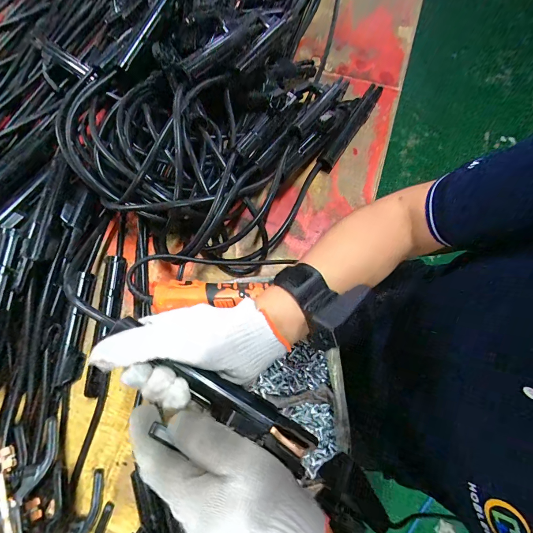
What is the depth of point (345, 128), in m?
0.519
